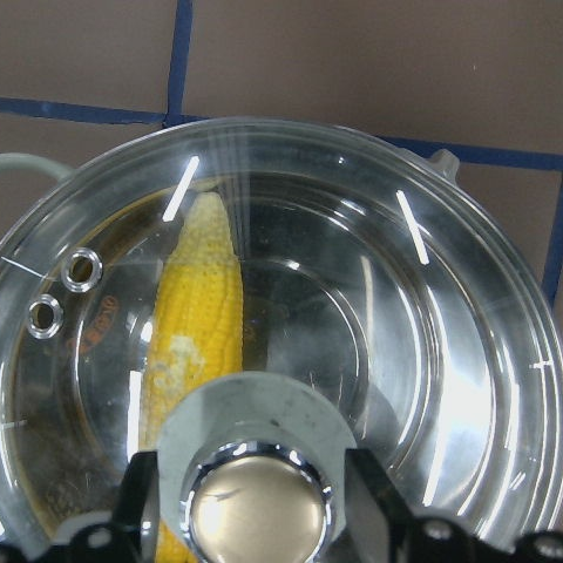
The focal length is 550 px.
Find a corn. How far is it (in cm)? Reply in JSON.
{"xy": [196, 340], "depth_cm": 24.8}
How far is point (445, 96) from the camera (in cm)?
32.2
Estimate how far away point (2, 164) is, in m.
0.225
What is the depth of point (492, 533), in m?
0.221
